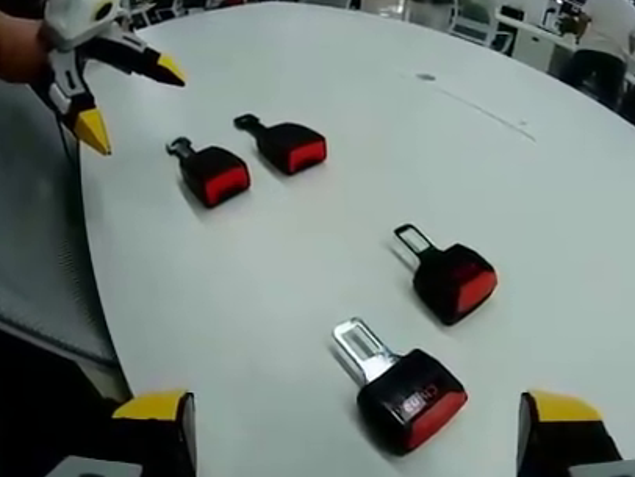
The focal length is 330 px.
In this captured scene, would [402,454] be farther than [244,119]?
No

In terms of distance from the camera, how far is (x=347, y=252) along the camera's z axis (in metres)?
0.260

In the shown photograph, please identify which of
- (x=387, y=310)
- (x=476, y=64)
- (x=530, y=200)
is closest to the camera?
(x=387, y=310)

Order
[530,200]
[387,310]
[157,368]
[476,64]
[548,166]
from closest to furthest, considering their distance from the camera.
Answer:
[157,368]
[387,310]
[530,200]
[548,166]
[476,64]

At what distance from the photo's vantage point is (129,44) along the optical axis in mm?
276

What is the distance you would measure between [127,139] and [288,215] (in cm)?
29.9

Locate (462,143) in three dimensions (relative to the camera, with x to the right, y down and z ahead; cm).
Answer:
(19.4, -13.2, 40.7)

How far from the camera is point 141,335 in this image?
7.91 inches

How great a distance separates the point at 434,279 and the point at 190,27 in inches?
50.27

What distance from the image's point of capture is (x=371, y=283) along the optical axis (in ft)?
0.783

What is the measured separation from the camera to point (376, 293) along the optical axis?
0.233 meters

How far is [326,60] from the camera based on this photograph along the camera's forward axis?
1.948ft

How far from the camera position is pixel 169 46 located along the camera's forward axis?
813 millimetres

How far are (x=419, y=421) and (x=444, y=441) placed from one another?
0.029 meters

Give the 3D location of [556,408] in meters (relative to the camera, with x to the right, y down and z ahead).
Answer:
(0.077, 0.055, 0.077)

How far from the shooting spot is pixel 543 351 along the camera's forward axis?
0.634 feet

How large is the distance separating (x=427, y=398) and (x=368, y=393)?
0.033m

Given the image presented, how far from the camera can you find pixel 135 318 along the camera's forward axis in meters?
0.211

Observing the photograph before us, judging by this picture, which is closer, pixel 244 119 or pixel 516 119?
pixel 244 119

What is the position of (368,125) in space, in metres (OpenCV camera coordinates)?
(0.066, -0.151, 0.420)

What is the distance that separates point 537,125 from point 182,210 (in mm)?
598

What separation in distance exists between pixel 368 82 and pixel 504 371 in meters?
0.502
